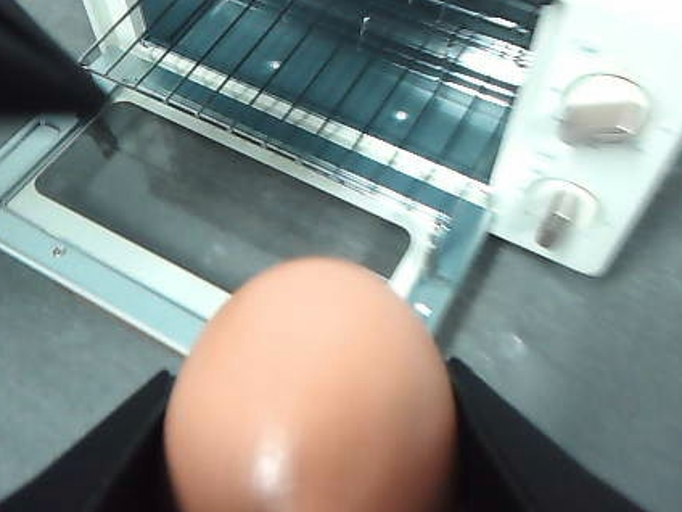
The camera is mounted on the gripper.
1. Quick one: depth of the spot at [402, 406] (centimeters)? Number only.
9.4
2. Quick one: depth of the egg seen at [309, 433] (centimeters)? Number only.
8.8
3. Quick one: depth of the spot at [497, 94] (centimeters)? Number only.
49.7
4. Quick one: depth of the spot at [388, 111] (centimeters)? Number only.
49.6
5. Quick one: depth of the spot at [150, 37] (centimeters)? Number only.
48.0
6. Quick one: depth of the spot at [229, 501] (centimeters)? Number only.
8.7
